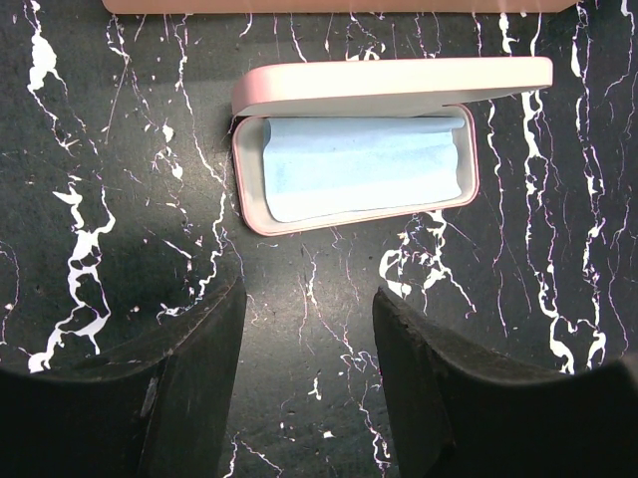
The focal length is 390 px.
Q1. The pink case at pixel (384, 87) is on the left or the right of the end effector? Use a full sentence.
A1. Horizontally, the pink case at pixel (384, 87) is offset from the gripper to the right.

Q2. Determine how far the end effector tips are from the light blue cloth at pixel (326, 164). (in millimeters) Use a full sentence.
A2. Distance from the claw tips to the light blue cloth at pixel (326, 164) is estimated at 117 millimeters.

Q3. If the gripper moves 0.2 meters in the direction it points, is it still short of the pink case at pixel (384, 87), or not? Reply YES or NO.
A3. NO

